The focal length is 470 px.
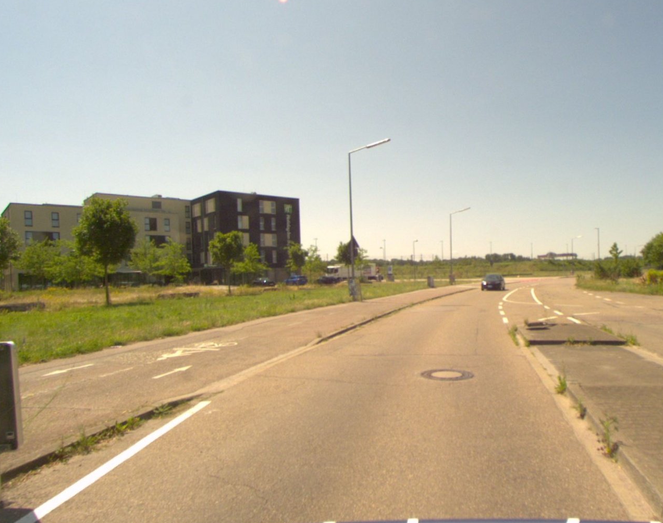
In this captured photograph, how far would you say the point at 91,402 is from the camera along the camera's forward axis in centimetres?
676

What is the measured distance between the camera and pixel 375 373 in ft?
25.3

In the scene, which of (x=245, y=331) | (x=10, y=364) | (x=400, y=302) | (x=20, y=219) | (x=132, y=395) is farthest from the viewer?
(x=20, y=219)

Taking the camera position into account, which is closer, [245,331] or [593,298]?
[245,331]

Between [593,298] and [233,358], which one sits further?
[593,298]

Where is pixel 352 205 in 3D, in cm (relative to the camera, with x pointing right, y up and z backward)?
(144, 307, -2668)

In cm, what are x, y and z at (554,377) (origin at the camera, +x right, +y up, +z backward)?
(362, -186, -703)

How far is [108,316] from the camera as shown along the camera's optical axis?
847 inches

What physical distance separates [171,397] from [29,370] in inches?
146

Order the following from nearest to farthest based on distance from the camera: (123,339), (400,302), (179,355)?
(179,355)
(123,339)
(400,302)

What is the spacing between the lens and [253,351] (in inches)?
419

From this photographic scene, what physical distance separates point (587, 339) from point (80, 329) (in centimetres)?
1503

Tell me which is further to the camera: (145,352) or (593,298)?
(593,298)

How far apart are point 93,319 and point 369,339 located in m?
12.4

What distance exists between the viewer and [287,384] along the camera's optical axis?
7.37m

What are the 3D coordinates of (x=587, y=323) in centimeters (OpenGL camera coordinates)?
(820, -198, -1383)

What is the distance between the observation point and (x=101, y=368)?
944 cm

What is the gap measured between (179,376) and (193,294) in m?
30.3

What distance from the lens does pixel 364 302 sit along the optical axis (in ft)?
88.1

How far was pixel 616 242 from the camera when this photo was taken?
66.6 meters

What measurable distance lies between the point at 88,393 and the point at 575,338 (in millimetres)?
9479

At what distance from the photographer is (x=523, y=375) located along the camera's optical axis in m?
7.27

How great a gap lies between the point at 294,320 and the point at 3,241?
1291 inches
